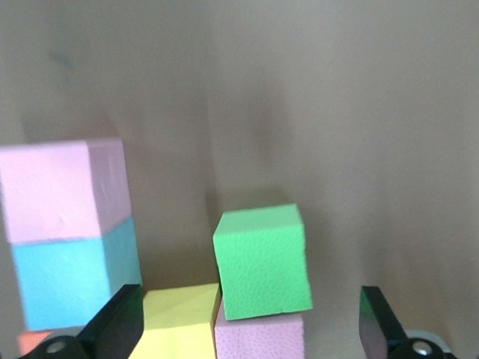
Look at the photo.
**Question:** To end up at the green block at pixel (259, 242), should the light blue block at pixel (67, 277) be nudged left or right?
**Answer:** right

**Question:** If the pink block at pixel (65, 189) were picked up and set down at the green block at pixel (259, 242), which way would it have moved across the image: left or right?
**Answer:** right

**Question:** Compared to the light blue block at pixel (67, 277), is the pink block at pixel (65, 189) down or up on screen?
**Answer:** up

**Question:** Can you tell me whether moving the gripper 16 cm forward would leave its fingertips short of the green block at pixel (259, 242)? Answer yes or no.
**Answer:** no

